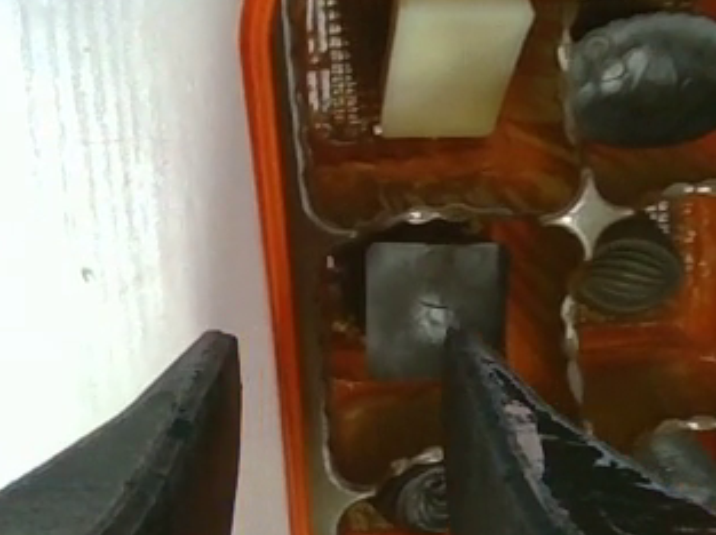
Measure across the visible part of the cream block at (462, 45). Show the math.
Physical span ~ 2.1 cm
Edges: (392, 38), (520, 51)
Span in pixels = sqrt((520 - 392)**2 + (51 - 38)**2) = 129 px
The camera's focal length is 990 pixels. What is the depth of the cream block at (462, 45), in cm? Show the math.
Distance from the camera = focal length * physical span / span in pixels = 990 * 2.1 / 129 = 16.1 cm
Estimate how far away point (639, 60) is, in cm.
16.3
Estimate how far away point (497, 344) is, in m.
0.180
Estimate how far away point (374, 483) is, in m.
0.166
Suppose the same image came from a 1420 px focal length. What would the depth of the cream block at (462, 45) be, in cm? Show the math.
Distance from the camera = focal length * physical span / span in pixels = 1420 * 2.1 / 129 = 23.1 cm
